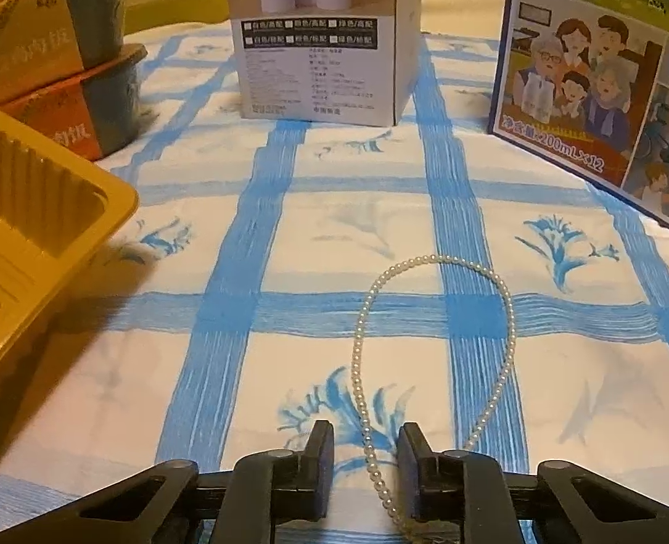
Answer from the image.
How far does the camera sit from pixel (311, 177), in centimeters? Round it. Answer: ~30 cm
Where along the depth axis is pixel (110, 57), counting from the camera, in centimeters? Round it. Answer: ~33 cm
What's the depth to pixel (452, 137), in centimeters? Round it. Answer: ~33 cm
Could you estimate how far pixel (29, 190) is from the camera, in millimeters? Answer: ~226 mm
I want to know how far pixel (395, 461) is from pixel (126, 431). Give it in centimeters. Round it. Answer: ~11 cm
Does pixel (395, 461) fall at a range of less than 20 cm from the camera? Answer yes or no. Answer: Yes
